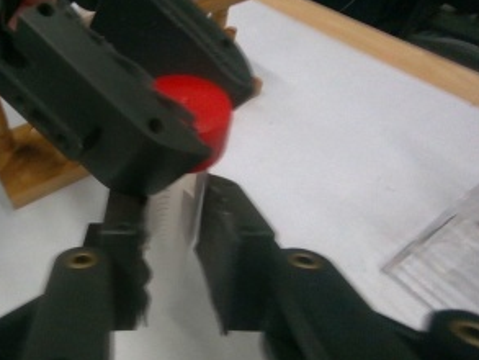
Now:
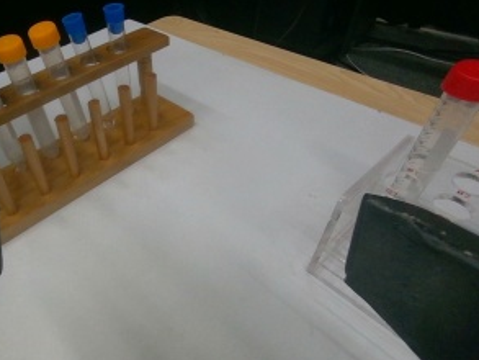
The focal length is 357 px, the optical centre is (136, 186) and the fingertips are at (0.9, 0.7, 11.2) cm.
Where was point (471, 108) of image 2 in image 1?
out of view
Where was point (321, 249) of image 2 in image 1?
[407, 253]
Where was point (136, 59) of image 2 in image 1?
[211, 11]
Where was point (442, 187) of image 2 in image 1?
out of view
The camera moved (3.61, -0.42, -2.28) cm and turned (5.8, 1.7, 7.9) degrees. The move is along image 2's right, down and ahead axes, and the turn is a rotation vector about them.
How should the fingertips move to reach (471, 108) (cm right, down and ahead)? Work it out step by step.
Match in image 1: out of view, so can't triangulate
Depth by eye ~ 16.9 cm
Right of the camera = (x - centre x) * depth / focal length = (471 - 136) * 16.9 / 357 = 15.9 cm
Down from the camera = (y - centre y) * depth / focal length = (108 - 186) * 16.9 / 357 = -3.7 cm
Offset = (right, down, depth) - fingertips = (15.9, -3.7, 16.9) - (0.9, 0.7, 11.2) = (15.0, -4.4, 5.7) cm
Would the fingertips close on that exact spot? no
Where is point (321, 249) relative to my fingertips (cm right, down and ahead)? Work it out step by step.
Match in image 1: (407, 253)
Lens distortion: small
Corrected for the turn = (407, 253) rotated by (-5.8, -1.7, -7.9) degrees = (405, 252)
Parallax in x = 405 - 321 = 84 px
Pixels from centre = 405 - 136 = 269 px
Depth = (focal length * move right - pixels from centre * move ahead) / parallax = (357 * 3.61 - 269 * (-2.28)) / 84 = (1288.77 - (-613.32)) / 84 = 1902.09 / 84 = 22.6 cm
Right of the camera = (x - centre x) * depth / focal length = (321 - 136) * 22.6 / 357 = 11.7 cm
Down from the camera = (y - centre y) * depth / focal length = (249 - 186) * 22.6 / 357 = 4.0 cm
Offset = (right, down, depth) - fingertips = (11.7, 4.0, 22.6) - (0.9, 0.7, 11.2) = (10.8, 3.3, 11.4) cm
Would the fingertips close on that exact spot? no
